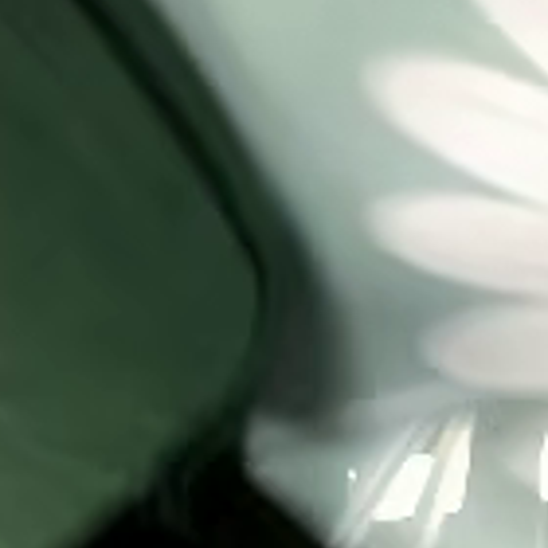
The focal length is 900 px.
What depth would a depth sensor at the camera report for the surface at (542, 119)? Reply in plain English.

125 mm.

How far is the surface at (538, 201) from where the picture was taken? Reply in plain English.

Approximately 132 mm.

I'd like to know the distance between the surface at (463, 142) and the surface at (542, 119). Reply in plain English.

Roughly 12 mm.

Depth of the surface at (467, 17) from the viewer? Reply in plain English.

Around 121 mm.

What's the depth of the surface at (440, 189) in this frame? Reply in plain English.

It's about 139 mm away.

What is the depth value of the surface at (416, 107)? Reply in plain English.

It's roughly 133 mm from the lens.

What's the range from the camera to the surface at (463, 142)? Reply in plain English.

The depth is 132 mm.

